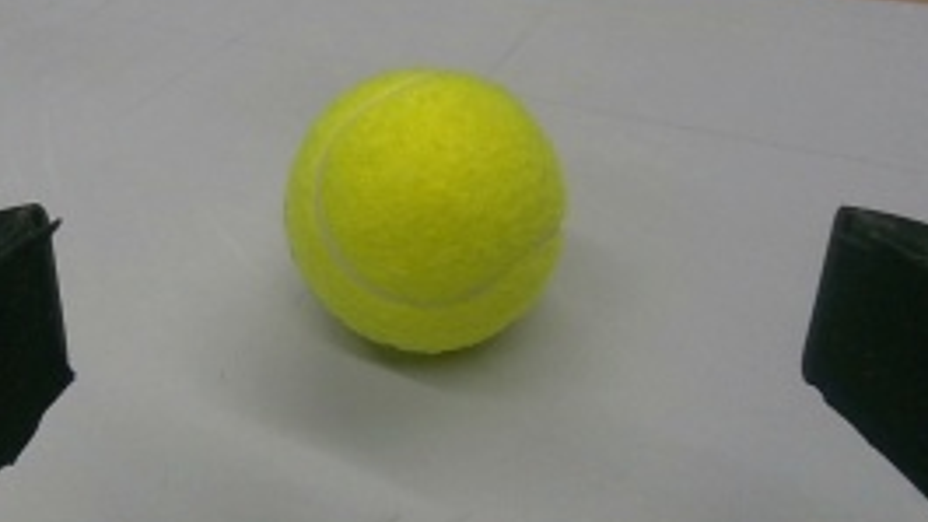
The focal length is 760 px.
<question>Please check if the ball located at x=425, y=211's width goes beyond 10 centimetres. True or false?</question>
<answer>False</answer>
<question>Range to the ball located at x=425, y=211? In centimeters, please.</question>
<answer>15.1 centimetres</answer>
